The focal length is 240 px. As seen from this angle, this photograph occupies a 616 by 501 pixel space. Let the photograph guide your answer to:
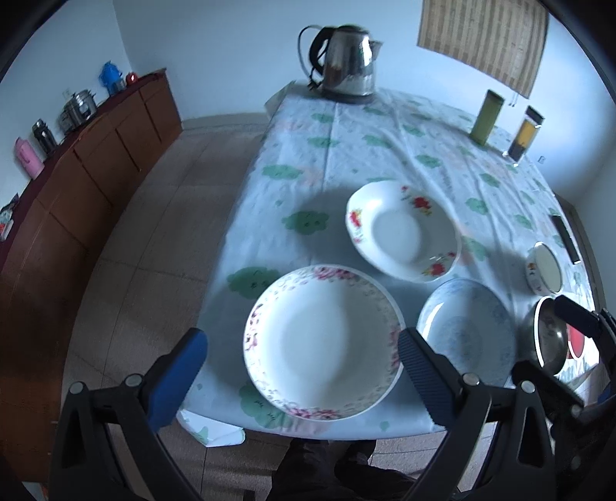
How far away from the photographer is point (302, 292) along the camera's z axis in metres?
0.282

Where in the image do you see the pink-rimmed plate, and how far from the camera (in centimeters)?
[323, 341], 26.1 centimeters

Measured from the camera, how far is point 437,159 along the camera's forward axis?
1.416ft

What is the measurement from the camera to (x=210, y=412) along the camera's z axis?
221 mm

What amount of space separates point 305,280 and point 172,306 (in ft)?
3.631

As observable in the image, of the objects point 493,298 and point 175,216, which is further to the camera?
point 175,216

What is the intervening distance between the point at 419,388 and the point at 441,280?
0.852 feet

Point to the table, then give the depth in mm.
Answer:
[347,154], 424 mm

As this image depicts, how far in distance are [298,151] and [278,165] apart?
60 millimetres

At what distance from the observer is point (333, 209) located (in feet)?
1.167

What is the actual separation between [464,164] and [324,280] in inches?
18.59

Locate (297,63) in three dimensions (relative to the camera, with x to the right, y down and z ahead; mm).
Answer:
(-35, -1602, 1379)

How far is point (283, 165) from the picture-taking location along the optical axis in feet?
1.333

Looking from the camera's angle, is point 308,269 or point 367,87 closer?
point 308,269

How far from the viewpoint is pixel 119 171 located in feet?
4.321

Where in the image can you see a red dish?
[578,341]

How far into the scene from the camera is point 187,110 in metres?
1.833

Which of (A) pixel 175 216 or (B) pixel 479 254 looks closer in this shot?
(B) pixel 479 254

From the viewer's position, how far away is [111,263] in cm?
124.2

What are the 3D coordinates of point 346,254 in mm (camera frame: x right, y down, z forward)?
(62, -13, 318)
